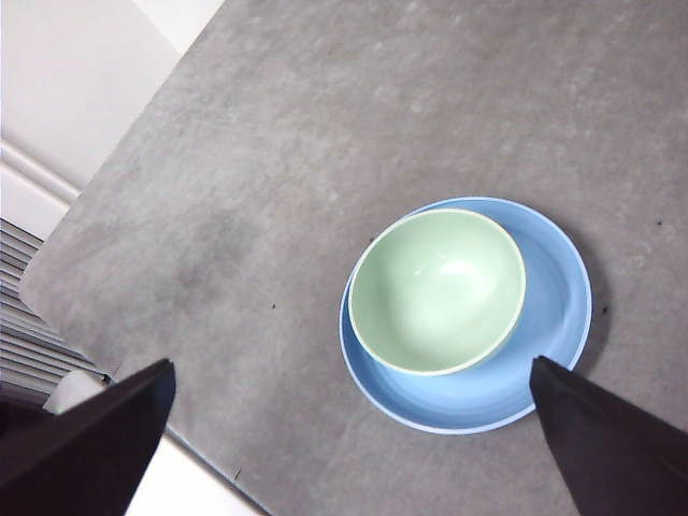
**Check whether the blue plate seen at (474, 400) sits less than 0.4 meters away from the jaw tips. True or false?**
True

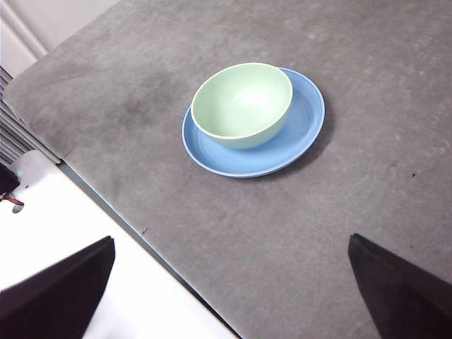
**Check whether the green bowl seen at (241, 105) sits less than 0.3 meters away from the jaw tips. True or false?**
False

